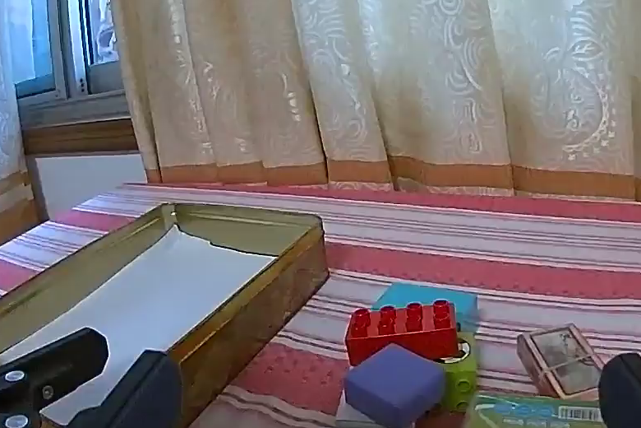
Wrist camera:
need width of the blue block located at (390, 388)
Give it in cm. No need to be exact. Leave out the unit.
4
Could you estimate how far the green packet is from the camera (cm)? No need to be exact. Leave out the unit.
23
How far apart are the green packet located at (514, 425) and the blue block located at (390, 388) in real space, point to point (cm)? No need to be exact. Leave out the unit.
6
